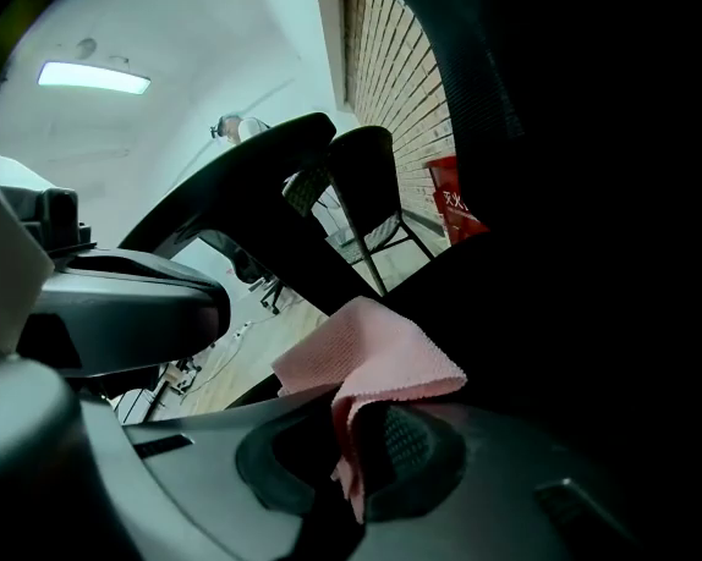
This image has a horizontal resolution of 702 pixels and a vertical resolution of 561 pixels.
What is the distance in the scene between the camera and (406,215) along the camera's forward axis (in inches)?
78.40

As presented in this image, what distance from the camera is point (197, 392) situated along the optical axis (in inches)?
51.54

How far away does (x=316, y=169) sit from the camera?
0.380m

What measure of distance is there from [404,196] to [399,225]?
1.308 metres

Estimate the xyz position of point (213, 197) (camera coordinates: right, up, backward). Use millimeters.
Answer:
(-108, 66, -120)

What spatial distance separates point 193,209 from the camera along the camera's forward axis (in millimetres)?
115

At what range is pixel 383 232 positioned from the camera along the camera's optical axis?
628mm

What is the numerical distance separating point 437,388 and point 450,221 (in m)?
0.612

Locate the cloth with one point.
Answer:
(366,361)

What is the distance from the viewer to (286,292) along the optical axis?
1.892m

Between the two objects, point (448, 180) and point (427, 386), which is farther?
point (448, 180)

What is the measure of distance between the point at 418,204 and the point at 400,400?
159.8 cm

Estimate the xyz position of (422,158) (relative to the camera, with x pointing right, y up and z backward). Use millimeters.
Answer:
(402, 703, -910)

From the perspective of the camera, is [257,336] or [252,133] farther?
[257,336]

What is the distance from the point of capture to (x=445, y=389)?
72 mm

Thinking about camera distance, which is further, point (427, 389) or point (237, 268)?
point (237, 268)

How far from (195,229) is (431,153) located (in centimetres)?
103.4

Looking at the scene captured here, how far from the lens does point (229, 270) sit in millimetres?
2608
